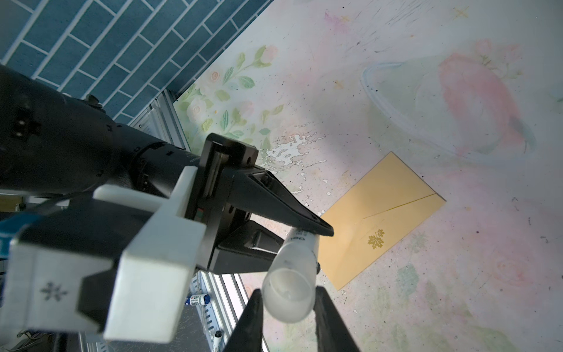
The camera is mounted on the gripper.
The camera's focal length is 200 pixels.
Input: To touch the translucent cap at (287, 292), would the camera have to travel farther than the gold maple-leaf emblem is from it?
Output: no
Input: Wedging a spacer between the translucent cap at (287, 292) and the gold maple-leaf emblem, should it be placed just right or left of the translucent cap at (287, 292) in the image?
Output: right
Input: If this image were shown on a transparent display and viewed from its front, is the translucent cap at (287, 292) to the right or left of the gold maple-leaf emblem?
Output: left
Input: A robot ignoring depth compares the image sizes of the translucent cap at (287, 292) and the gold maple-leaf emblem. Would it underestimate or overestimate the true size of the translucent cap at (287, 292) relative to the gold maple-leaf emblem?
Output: overestimate
